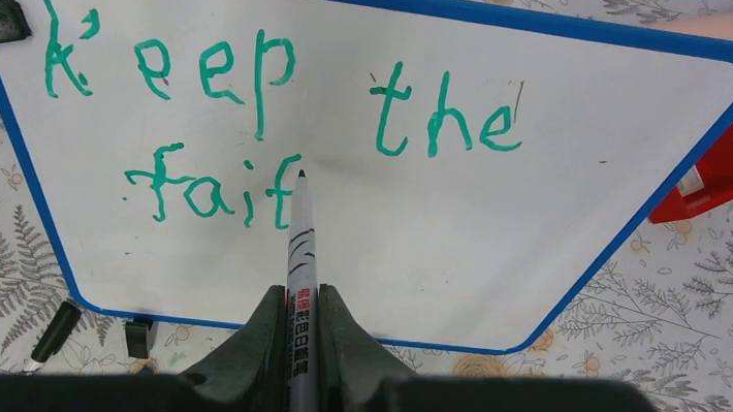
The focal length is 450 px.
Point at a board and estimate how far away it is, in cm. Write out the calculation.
Position in the image: (492, 129)
Edges: (8, 129), (664, 195)
Span in pixels = √((664 - 8)² + (195 - 129)²) = 659 px
Physical span ≈ 30.1 cm
Distance from the camera = focal length · physical span / span in pixels = 450 · 30.1 / 659 = 20.6 cm
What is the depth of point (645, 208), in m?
0.214
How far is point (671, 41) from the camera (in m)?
0.160
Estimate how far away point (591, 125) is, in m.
0.185
